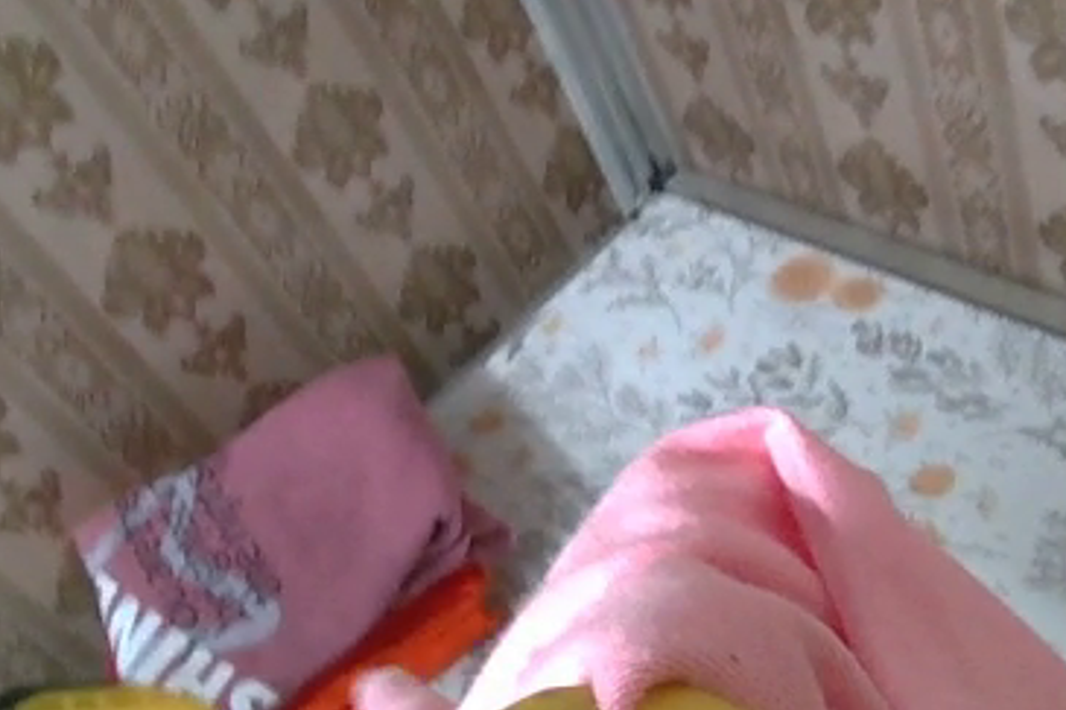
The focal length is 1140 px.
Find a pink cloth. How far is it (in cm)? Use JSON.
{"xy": [243, 574], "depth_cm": 59.2}
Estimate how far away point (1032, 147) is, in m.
0.573
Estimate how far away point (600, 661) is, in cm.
9.1
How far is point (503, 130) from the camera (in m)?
0.791
